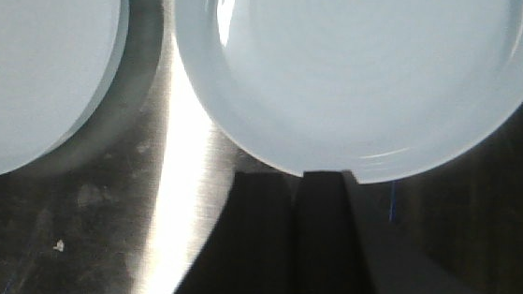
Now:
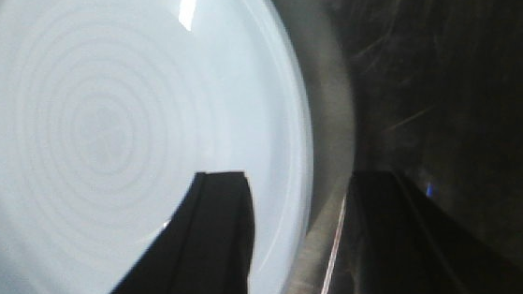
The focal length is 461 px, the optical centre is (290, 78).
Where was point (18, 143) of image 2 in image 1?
out of view
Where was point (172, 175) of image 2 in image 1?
[40, 43]
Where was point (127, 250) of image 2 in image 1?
[7, 95]
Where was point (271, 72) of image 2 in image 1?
out of view
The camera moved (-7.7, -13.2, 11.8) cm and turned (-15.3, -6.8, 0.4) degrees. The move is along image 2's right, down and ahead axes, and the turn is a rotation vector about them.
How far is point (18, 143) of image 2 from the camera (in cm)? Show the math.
In image 1: out of view, so can't triangulate
Estimated depth ≈ 19.3 cm
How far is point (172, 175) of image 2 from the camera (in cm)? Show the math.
In image 1: (40, 43)
Lens distortion: small
Without the rotation = (40, 43) rotated by (15.3, 6.8, -0.4) degrees = (95, -79)
Parallax in y = -79 - 175 = -254 px
Pixels from centre = -79 - 78 = -157 px
Depth = (focal length · move down - pixels from centre · move ahead) / parallax = (461 · (-13.2) - (-157) · 11.8) / (-254) = (-6085.2 - (-1852.6)) / (-254) = -4232.6 / (-254) = 16.7 cm
